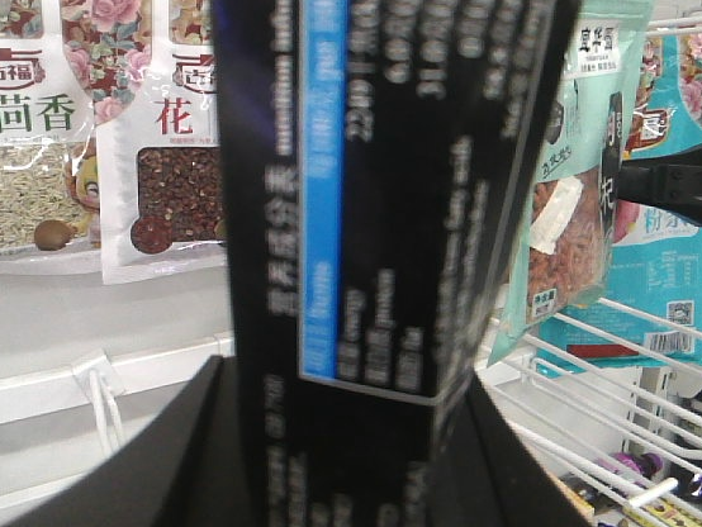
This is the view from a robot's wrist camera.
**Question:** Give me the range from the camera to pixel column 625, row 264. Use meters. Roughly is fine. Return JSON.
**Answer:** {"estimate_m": 0.68}

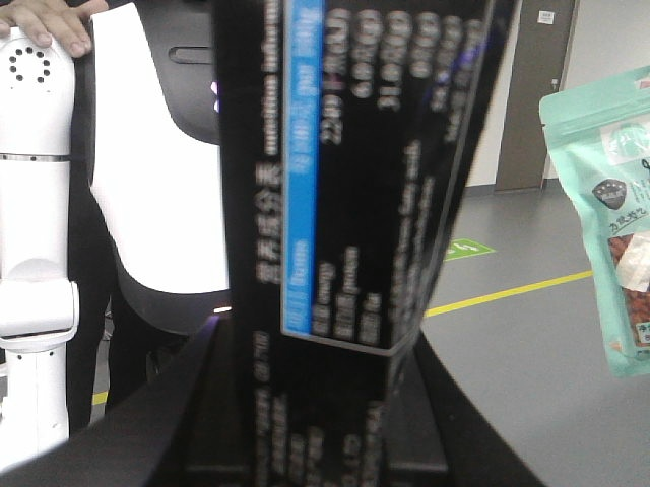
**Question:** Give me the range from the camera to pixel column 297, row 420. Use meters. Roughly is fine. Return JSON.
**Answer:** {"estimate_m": 0.07}

